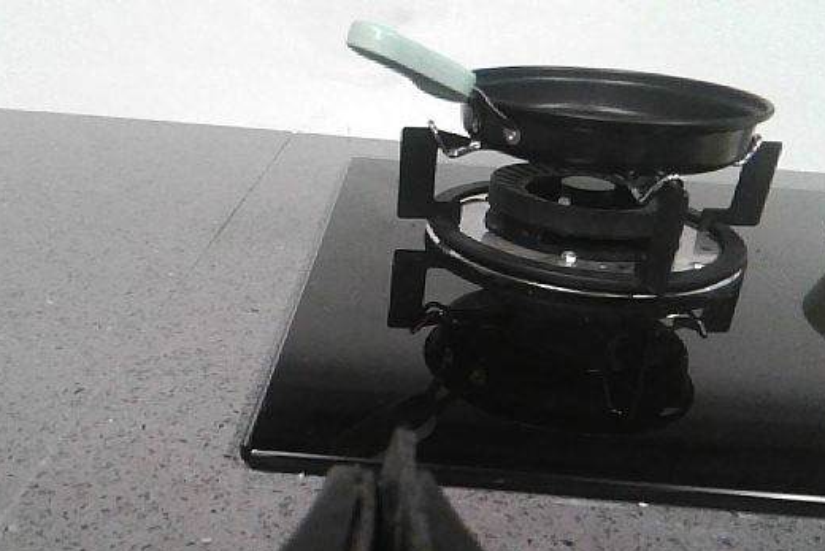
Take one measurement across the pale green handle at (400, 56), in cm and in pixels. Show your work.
Physical size ≈ 6.4 cm
Edges: (349, 30), (471, 92)
Apparent size = √((471 − 349)² + (92 − 30)²) = 137 px
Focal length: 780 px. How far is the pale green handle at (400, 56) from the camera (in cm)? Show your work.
Depth = focal length × physical size ÷ apparent size = 780 × 6.4 ÷ 137 = 36.4 cm
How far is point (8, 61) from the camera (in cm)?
68.8
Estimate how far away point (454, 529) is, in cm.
9.9
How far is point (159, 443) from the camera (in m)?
0.256
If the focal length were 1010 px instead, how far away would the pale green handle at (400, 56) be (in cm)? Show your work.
Depth = focal length × physical size ÷ apparent size = 1010 × 6.4 ÷ 137 = 47.2 cm
